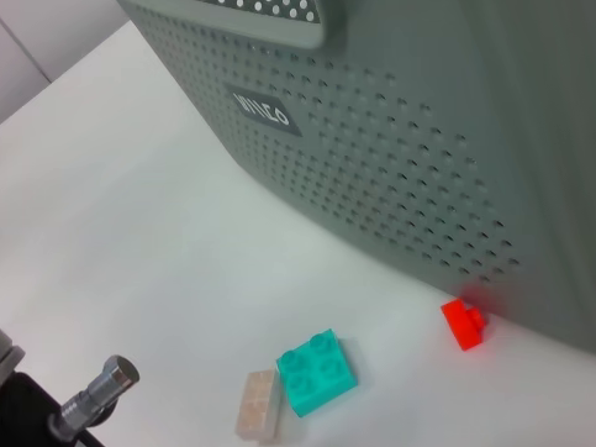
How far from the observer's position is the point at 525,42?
7.17 inches

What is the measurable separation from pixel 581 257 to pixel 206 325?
0.764 feet

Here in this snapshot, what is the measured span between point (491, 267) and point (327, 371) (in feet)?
0.326

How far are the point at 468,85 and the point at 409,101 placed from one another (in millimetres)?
29

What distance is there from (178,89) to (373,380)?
1.239 feet

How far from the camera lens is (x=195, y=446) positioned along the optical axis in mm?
364

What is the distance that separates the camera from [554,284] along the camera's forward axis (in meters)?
0.261

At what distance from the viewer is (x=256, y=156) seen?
0.415 m

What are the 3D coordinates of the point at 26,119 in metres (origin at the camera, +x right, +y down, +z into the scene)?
(-0.271, -0.104, 0.755)

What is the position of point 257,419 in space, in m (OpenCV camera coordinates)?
(-0.019, 0.090, 0.347)

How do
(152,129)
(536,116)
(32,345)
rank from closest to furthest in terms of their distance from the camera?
(536,116) → (32,345) → (152,129)

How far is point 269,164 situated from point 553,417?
193 mm

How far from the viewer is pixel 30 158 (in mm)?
685

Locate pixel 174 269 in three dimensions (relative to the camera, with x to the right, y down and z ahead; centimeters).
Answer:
(-7.7, 2.9, 46.8)

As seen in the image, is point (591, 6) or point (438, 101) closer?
point (591, 6)

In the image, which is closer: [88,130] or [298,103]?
[298,103]

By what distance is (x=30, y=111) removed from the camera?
76.5 centimetres

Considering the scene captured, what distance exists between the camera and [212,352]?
402 mm

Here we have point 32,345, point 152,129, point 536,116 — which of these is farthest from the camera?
point 152,129

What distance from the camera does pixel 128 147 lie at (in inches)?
23.94

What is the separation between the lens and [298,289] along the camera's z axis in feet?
1.324

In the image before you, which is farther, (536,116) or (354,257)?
(354,257)

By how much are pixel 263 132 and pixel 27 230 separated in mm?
307
